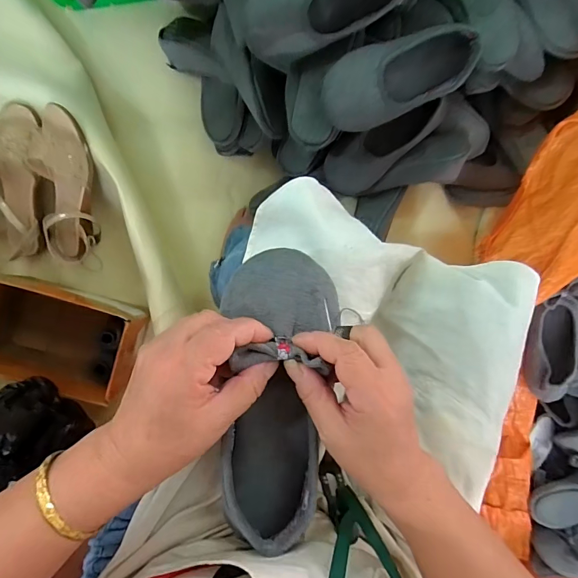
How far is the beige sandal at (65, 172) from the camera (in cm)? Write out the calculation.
Opposite edges: (47, 104), (81, 259)
Physical span parallel to the image plane: about 26.4 cm
Apparent span = sqrt((81 - 47)^2 + (259 - 104)^2) = 159 px
Focal length: about 390 px
Distance = focal length * physical span / apparent span = 390 * 26.4 / 159 = 64.8 cm
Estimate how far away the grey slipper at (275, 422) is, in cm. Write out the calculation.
Opposite edges: (279, 248), (283, 554)
Physical span parallel to the image plane: about 23.3 cm
Apparent span = sqrt((283 - 279)^2 + (554 - 248)^2) = 306 px
Distance = focal length * physical span / apparent span = 390 * 23.3 / 306 = 29.7 cm
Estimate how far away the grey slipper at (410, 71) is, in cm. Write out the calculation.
Opposite edges: (323, 106), (478, 40)
Physical span parallel to the image plane: about 23.1 cm
Apparent span = sqrt((478 - 323)^2 + (106 - 40)^2) = 168 px
Distance = focal length * physical span / apparent span = 390 * 23.1 / 168 = 53.6 cm
